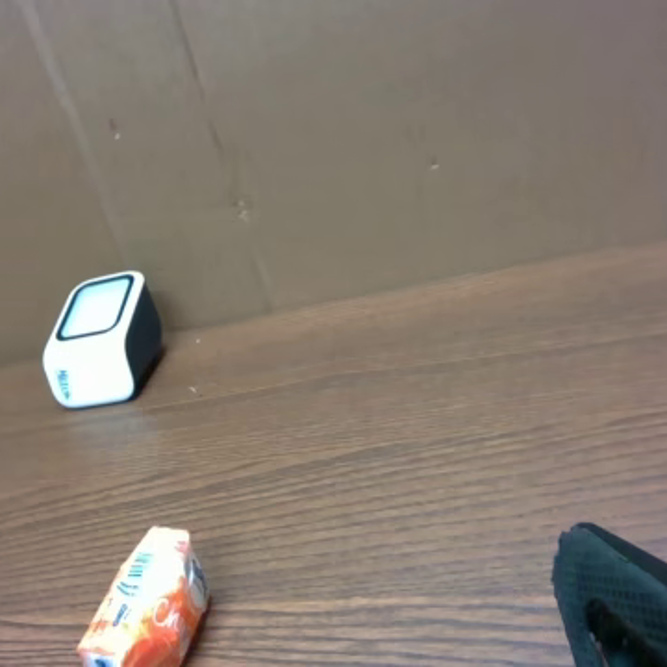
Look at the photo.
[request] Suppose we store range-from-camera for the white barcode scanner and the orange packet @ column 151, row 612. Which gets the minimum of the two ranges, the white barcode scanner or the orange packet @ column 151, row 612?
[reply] The orange packet.
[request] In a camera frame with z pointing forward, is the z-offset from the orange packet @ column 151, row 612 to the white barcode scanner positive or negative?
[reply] Positive.
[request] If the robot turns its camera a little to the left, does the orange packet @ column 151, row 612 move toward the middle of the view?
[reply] Yes.
